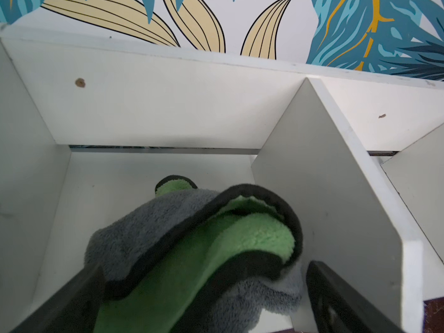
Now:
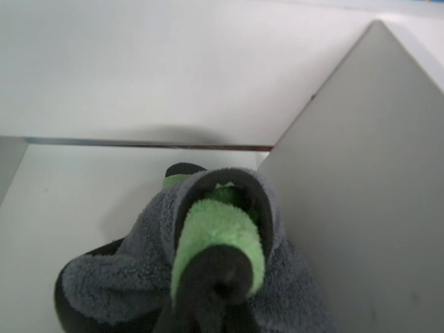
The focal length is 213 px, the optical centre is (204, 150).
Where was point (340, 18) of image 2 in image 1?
[289, 77]
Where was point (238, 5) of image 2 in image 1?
[238, 70]
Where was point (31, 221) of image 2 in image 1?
[82, 206]
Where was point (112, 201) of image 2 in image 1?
[141, 191]
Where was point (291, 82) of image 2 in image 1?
[265, 108]
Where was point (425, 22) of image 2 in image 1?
[330, 80]
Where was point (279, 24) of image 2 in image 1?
[259, 79]
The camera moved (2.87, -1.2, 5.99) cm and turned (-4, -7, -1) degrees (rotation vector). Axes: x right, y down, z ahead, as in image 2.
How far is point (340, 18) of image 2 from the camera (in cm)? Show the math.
Same point in image 1: (289, 77)
Lens distortion: small, but non-square pixels can throw off triangulation
Estimated depth: about 7.7 cm
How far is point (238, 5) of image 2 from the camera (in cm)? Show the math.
Same point in image 1: (238, 70)
Lens distortion: small, but non-square pixels can throw off triangulation
Estimated depth: about 7.2 cm
